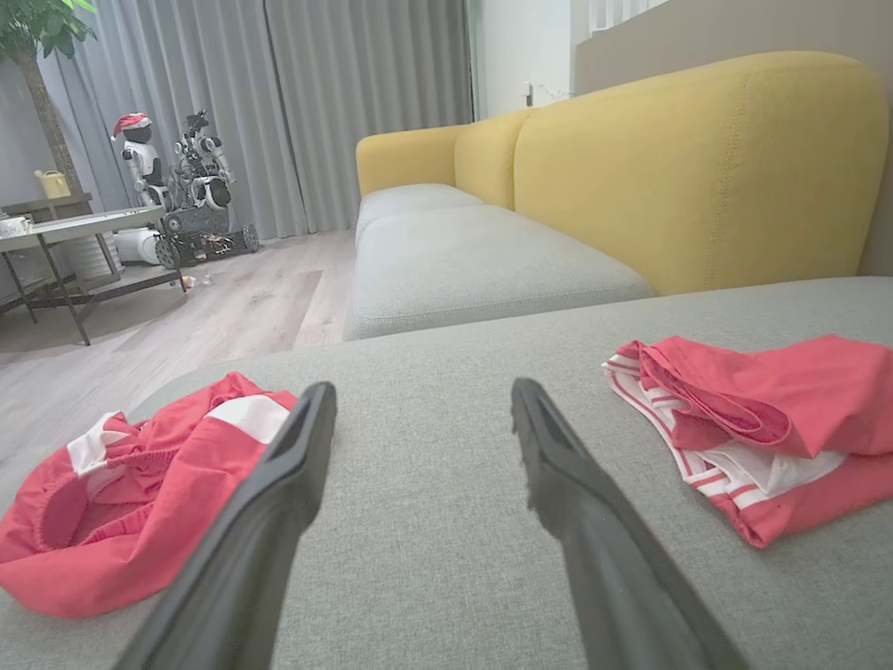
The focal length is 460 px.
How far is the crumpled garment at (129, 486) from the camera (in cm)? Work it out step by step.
Physical size ~ 21.4 cm
Opposite edges: (39, 613), (200, 389)
Apparent size = sqrt((200 - 39)**2 + (613 - 389)**2) = 276 px
Distance from the camera = focal length * physical size / apparent size = 460 * 21.4 / 276 = 35.7 cm
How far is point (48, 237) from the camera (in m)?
1.66
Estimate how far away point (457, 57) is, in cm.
338.2
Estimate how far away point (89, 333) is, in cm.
195.1
